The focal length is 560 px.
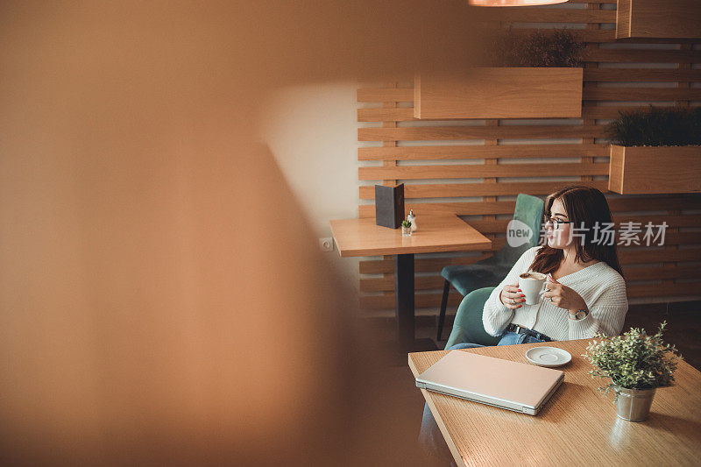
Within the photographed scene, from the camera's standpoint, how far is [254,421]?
0.78 feet

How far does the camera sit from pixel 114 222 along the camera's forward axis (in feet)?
0.68

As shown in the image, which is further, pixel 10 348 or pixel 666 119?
pixel 666 119

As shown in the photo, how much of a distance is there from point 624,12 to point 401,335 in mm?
2609

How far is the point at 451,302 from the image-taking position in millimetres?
4305

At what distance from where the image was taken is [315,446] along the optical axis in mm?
260

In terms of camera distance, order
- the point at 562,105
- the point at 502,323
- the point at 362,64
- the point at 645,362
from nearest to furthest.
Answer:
the point at 362,64
the point at 645,362
the point at 502,323
the point at 562,105

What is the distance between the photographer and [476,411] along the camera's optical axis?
130cm

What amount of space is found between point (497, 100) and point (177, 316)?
28 centimetres

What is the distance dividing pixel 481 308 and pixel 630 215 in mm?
2481

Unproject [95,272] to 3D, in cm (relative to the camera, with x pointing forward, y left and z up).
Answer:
(21, 9, -1)

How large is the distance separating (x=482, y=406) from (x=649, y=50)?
375 centimetres

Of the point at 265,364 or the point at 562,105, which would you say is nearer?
the point at 265,364

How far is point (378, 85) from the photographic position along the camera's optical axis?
0.21 metres

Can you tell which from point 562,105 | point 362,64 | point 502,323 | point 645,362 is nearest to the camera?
point 362,64

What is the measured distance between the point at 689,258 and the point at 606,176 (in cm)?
99

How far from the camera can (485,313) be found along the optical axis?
7.57ft

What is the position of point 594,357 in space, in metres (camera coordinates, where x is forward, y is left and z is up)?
(1.29, -0.57, -0.29)

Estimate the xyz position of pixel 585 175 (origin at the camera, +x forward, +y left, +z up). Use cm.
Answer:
(424, -179, 44)

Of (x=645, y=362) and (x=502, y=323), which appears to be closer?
(x=645, y=362)

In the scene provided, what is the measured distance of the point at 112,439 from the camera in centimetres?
23

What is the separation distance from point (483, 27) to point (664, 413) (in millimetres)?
1356

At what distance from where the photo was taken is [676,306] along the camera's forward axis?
4449mm
